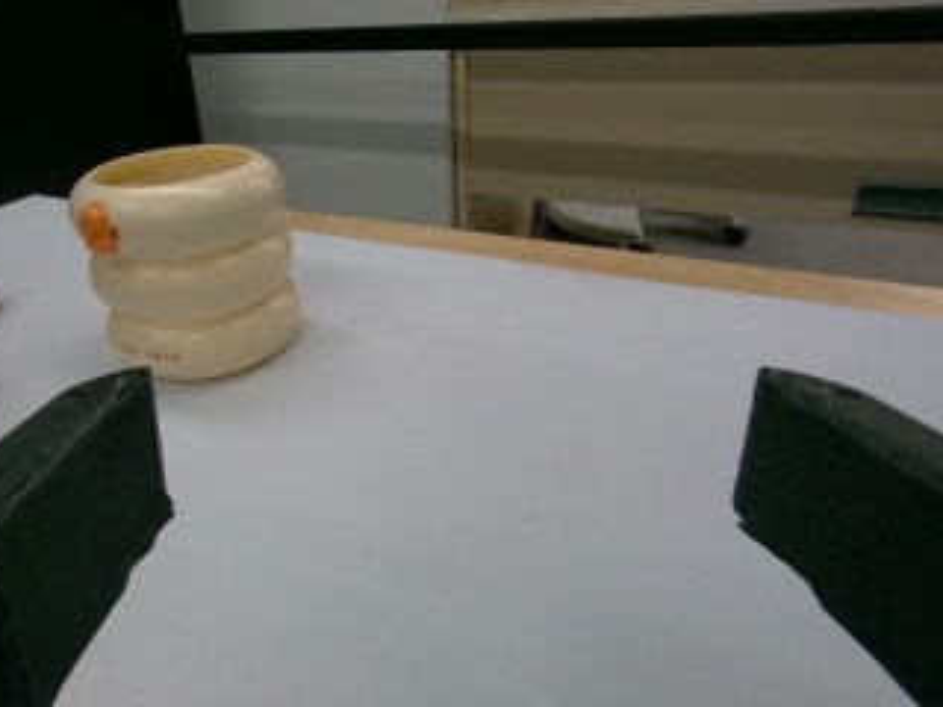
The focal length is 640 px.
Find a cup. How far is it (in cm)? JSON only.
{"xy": [178, 207], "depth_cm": 27.6}
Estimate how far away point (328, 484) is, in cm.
25.1
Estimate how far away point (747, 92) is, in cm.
119.7
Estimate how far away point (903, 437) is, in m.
0.072
